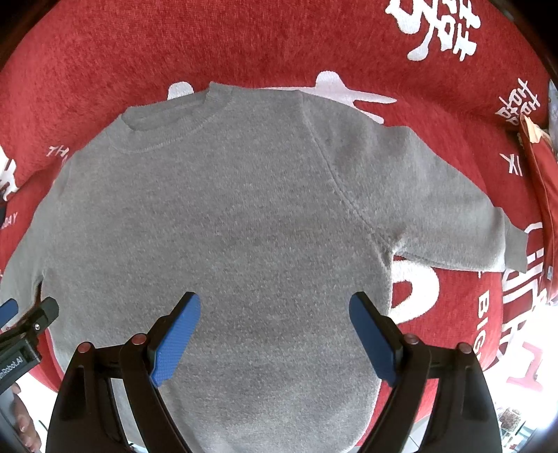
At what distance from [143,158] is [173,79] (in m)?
0.10

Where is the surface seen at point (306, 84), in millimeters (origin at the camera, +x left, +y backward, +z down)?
(-40, -225, -195)

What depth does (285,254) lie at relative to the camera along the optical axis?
0.546 ft

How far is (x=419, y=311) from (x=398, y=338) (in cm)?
13.4

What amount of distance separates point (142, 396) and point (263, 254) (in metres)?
0.13

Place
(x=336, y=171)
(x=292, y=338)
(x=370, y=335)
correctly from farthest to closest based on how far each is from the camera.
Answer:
(x=336, y=171) > (x=292, y=338) > (x=370, y=335)

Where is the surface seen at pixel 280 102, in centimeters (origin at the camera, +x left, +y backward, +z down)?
(-0.6, -20.1, -14.4)

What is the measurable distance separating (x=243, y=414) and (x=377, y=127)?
12.28 inches

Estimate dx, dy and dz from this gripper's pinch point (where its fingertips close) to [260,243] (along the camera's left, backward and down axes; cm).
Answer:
(1.2, -4.0, -3.1)

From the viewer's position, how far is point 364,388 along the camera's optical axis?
5.59 inches

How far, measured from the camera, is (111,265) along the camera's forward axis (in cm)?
16.6

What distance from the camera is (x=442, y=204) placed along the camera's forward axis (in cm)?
18.0

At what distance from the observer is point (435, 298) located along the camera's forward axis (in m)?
0.17

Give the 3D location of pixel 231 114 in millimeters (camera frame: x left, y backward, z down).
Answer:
(46, -199, -129)

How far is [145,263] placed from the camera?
0.547 feet

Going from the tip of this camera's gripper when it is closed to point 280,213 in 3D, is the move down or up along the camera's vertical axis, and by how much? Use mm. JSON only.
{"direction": "up", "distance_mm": 55}

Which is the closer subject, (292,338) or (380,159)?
(292,338)

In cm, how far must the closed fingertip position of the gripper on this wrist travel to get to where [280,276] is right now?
3.4

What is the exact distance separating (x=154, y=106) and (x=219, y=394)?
1.065 ft

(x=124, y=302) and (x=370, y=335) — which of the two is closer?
(x=370, y=335)

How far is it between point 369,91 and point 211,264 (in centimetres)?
29.2

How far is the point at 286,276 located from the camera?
16.3 cm

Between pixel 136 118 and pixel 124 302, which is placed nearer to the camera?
pixel 124 302

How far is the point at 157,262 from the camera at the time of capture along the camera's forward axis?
16.7 cm

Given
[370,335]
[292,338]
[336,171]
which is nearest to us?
[370,335]

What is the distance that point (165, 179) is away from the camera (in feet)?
0.61

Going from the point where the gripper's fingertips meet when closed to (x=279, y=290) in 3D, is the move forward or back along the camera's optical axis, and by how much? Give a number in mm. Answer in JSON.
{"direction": "forward", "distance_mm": 31}
